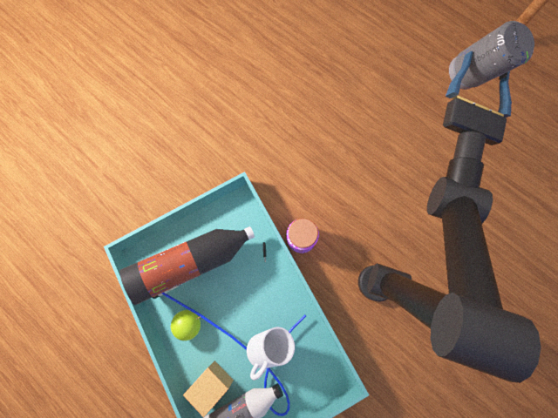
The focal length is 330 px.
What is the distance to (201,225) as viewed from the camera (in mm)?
903

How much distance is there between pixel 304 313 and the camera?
845mm

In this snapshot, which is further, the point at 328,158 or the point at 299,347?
the point at 328,158

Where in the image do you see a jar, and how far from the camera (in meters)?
(495,54), 0.533 meters

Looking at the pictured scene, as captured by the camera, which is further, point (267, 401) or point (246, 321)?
point (246, 321)

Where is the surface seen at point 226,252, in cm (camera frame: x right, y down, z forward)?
(-12.4, 10.1, 77.6)

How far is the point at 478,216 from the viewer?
1.615 feet

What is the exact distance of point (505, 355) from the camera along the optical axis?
1.037ft

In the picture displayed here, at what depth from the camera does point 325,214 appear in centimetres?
90.1

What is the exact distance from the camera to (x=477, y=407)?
788 millimetres

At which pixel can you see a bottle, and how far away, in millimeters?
(249, 404), 744 millimeters

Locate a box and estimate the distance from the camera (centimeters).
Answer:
[208,388], 74.8 centimeters

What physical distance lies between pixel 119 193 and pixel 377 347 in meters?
0.805

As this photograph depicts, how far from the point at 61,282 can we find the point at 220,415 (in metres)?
0.544

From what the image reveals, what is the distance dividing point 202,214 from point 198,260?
7.40 inches

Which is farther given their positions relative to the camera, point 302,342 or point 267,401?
point 302,342

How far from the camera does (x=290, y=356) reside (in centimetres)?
71.6

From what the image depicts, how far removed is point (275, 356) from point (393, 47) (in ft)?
3.087

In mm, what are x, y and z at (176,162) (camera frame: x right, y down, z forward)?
(-294, -134, 949)

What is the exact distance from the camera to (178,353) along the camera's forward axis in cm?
83.6
